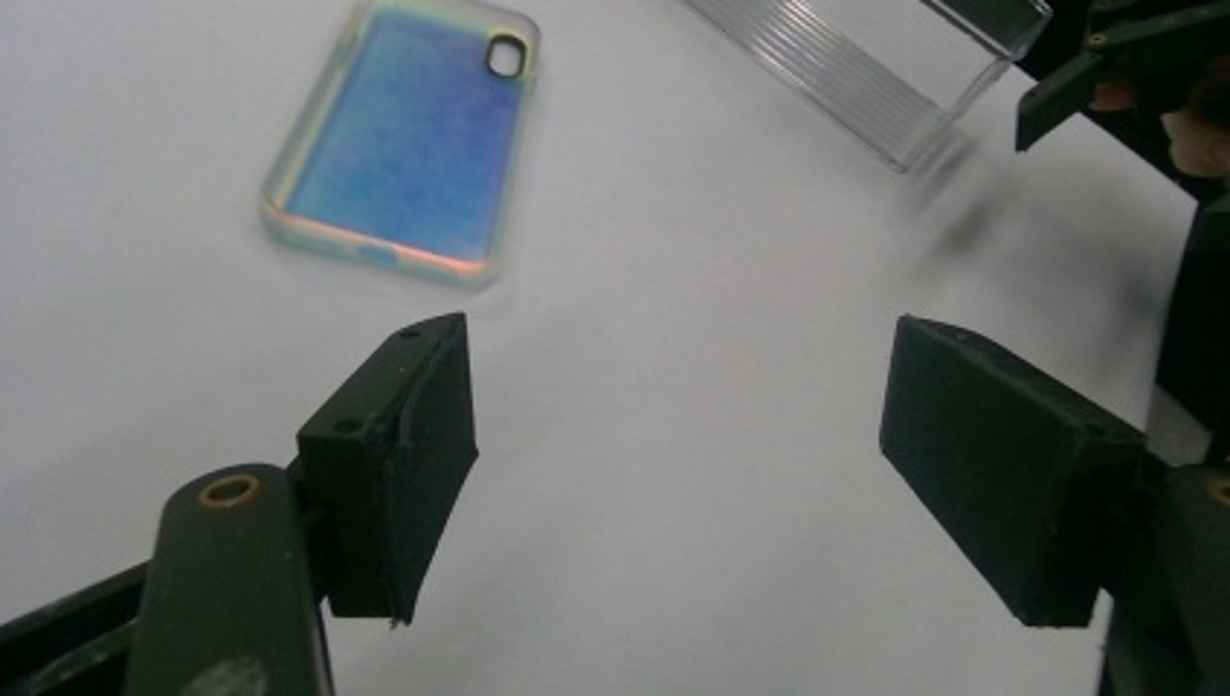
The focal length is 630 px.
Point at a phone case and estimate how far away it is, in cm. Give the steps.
Location: (387, 187)
Endpoints: (310, 106), (513, 153)
Apparent size = √((513 − 310)² + (153 − 106)²) = 208 px
Actual size ≈ 7.3 cm
Distance from the camera = focal length × actual size ÷ apparent size = 630 × 7.3 ÷ 208 = 22.1 cm
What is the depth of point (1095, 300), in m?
0.330
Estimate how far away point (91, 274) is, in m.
0.167
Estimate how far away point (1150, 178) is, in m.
0.436
